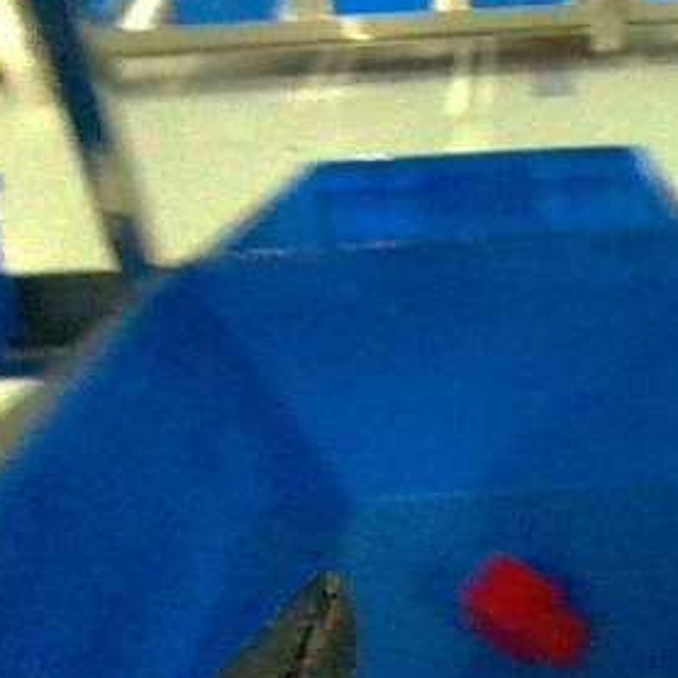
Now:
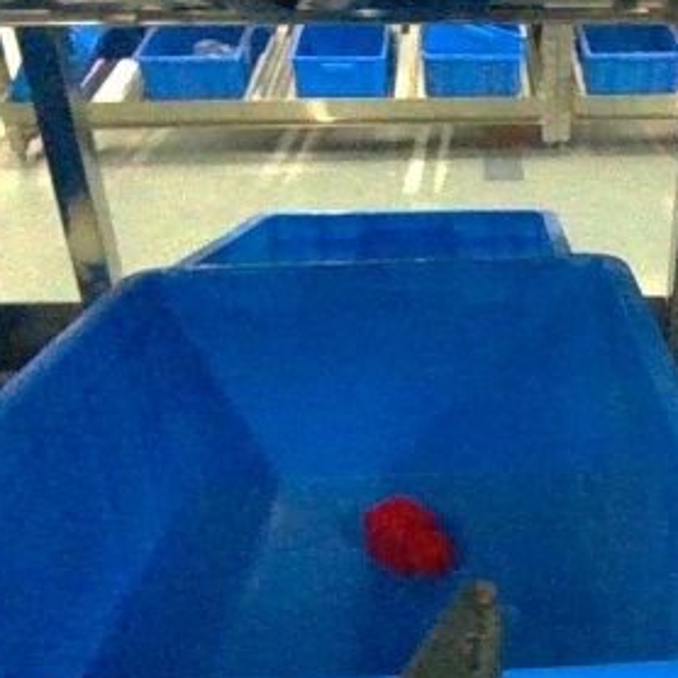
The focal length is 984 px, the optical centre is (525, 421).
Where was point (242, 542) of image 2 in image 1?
hidden
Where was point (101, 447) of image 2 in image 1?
[138, 501]
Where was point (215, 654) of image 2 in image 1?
out of view
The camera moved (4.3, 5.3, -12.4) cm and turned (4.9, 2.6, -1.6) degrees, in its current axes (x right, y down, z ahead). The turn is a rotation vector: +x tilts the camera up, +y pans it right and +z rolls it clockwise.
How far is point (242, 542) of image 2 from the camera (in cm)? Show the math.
Same point in image 1: hidden, so can't triangulate
Depth: about 64.4 cm
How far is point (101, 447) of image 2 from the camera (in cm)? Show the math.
Same point in image 1: (138, 501)
Lens distortion: small
Corrected for the turn = (138, 501) rotated by (-4.9, -2.6, 1.6) degrees = (78, 577)
Disparity in y = 577 - 447 = 130 px
Pixels from centre = 577 - 421 = 156 px
Depth = (focal length * move down - pixels from centre * move ahead) / disparity = (984 * 5.3 - 156 * (-12.4)) / 130 = (5215.2 - (-1934.4)) / 130 = 7149.6 / 130 = 55.0 cm
